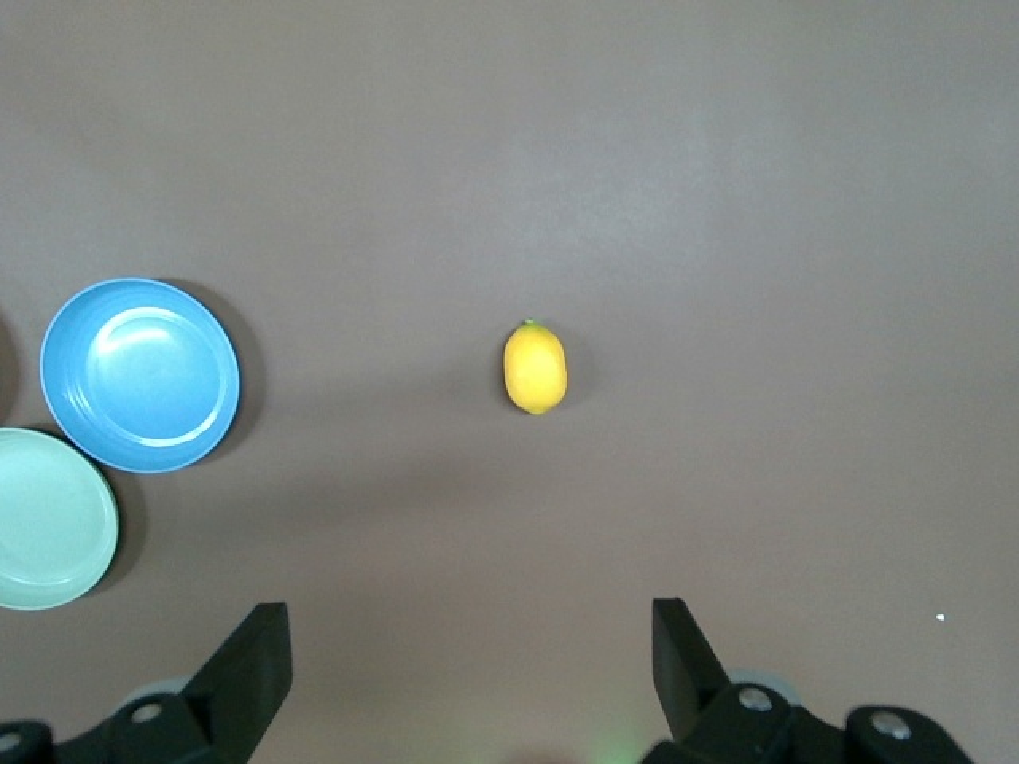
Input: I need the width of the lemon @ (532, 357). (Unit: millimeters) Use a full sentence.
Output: The span of the lemon @ (532, 357) from edge to edge is 58 mm.
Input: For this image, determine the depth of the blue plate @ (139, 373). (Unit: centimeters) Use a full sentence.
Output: From the lens, the blue plate @ (139, 373) is about 62.2 cm away.
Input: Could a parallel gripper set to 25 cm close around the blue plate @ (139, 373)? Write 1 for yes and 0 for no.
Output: 1
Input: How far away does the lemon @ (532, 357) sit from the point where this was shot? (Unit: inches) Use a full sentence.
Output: The lemon @ (532, 357) lies at roughly 22.3 in from the camera.
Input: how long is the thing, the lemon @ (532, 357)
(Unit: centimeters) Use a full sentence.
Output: At full length, the lemon @ (532, 357) measures close to 8.8 cm.
